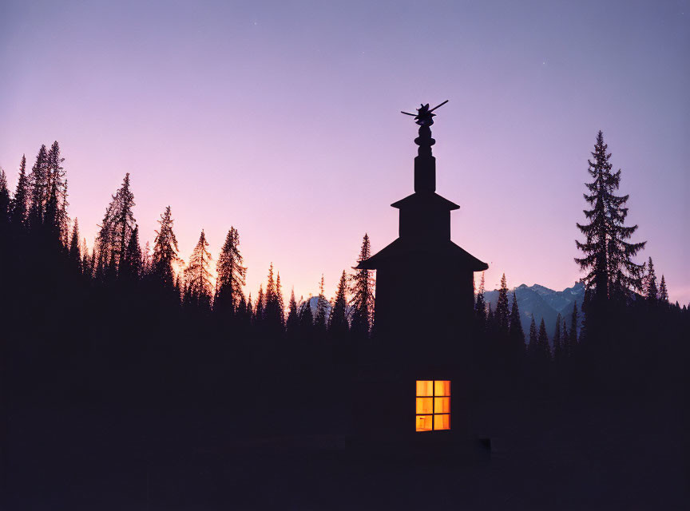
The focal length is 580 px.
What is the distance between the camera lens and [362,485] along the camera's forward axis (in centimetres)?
1386

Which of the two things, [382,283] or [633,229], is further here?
[633,229]

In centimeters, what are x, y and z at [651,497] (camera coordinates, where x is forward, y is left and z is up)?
(1408, -741, -584)

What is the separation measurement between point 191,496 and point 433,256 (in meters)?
8.91

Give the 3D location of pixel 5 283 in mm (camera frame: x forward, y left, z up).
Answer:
(36906, 21491, -1747)

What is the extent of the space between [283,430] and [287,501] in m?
15.1

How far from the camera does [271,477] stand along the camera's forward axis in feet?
48.2

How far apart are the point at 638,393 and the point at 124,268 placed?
35.2m

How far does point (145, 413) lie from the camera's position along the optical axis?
33.9m

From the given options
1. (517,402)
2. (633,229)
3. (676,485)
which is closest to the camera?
(676,485)

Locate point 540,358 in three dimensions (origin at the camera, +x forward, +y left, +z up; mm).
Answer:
(69000, -23142, -12257)

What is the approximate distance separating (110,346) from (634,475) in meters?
33.0

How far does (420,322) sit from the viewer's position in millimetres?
16688

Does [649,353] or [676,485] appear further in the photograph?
[649,353]

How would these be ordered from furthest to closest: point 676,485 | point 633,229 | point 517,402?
point 517,402
point 633,229
point 676,485

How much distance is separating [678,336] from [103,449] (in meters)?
33.3

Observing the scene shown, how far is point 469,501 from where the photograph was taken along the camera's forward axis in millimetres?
12750

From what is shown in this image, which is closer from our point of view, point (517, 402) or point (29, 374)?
point (29, 374)

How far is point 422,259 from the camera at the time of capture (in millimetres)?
16844

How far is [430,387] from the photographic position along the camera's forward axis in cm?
1678

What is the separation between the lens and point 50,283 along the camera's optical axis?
39531 mm

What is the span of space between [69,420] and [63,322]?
32.3 feet

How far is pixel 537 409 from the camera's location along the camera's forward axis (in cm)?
3891
